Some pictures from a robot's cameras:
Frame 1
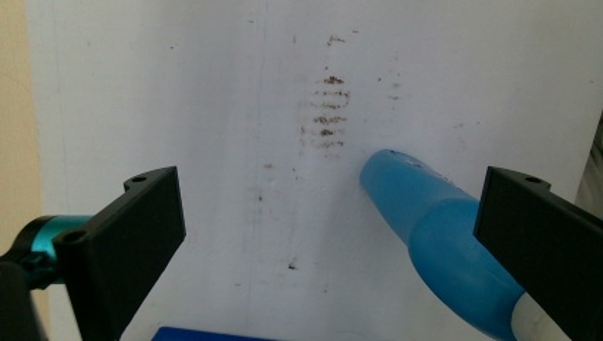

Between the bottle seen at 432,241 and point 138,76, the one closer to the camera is the bottle seen at 432,241.
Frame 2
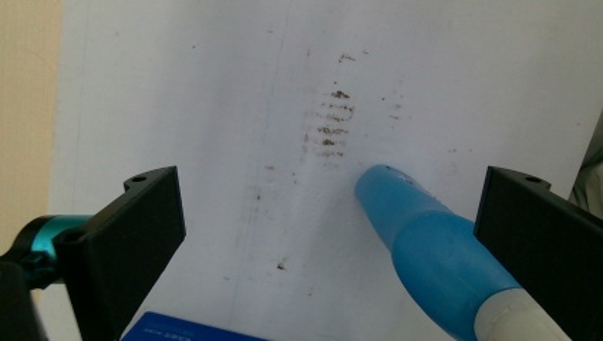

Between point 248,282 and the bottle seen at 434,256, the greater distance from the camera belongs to point 248,282.
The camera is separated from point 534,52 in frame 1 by 259mm.
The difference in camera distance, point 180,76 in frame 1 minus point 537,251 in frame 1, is 191mm.
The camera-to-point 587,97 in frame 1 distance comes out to 266mm.
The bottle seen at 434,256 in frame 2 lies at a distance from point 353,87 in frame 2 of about 183mm.
